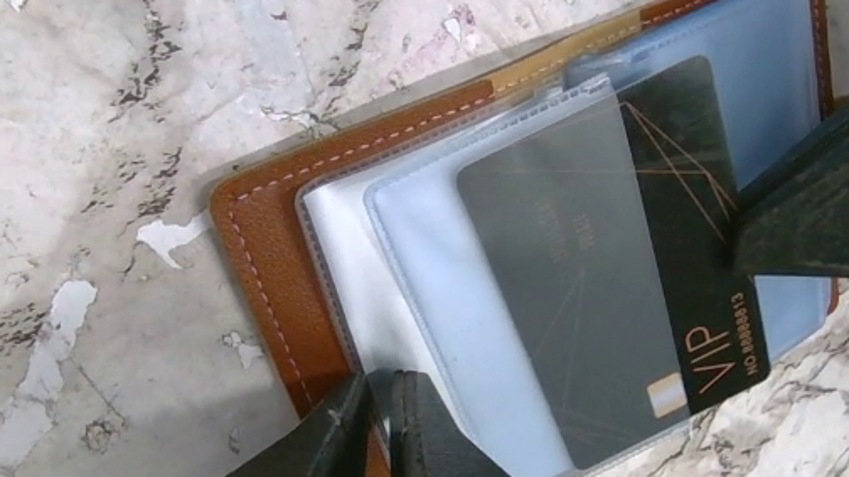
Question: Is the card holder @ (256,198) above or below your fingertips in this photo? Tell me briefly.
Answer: The card holder @ (256,198) appears above the fingertips in the photo.

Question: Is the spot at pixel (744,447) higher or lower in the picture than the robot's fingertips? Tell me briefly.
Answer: The spot at pixel (744,447) is lower in the picture.

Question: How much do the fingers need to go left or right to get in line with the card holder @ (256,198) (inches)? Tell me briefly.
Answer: 0.8 in to the left, roughly.

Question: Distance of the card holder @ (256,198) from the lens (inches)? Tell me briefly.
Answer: About 5.2 in from the camera.

